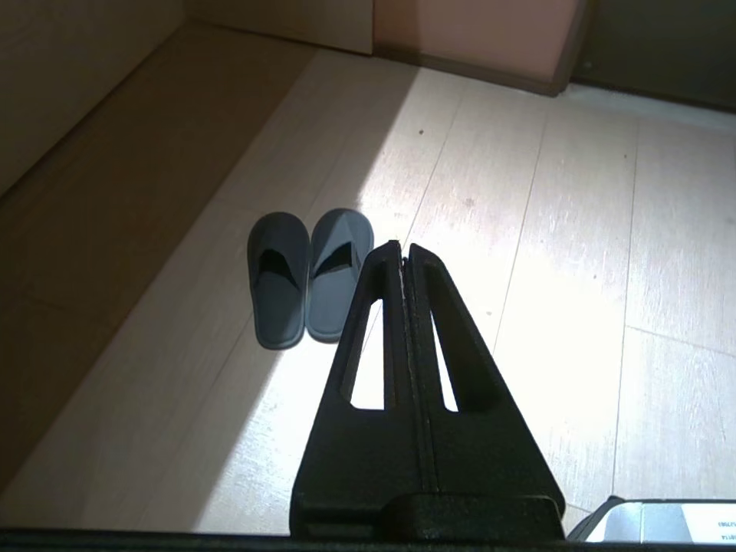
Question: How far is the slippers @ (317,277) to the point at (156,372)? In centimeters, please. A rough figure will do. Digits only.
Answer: 30

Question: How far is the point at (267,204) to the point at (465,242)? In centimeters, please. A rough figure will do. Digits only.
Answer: 38

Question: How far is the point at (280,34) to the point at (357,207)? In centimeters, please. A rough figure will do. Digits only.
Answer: 60

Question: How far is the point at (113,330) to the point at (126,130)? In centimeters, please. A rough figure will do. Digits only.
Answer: 49

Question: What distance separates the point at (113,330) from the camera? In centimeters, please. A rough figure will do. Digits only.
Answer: 80

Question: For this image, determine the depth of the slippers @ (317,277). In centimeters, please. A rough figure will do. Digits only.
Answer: 85

